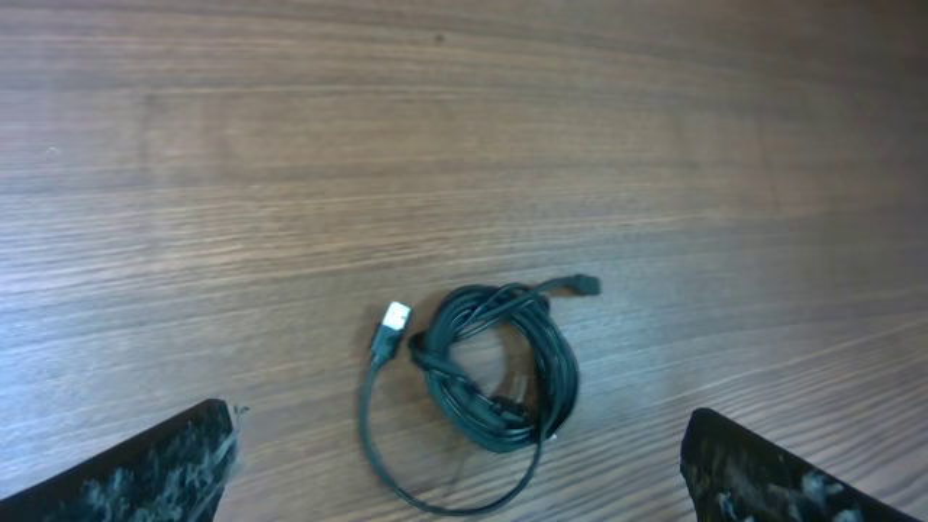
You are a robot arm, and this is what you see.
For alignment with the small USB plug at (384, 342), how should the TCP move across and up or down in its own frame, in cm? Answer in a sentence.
Shift 4.2 cm left and 7.5 cm down.

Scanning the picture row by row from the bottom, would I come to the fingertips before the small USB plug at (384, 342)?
Yes.

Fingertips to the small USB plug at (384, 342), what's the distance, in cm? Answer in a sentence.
The gap is 15.9 cm.

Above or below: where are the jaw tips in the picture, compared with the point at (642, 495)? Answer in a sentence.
In the picture, the jaw tips are above the point at (642, 495).

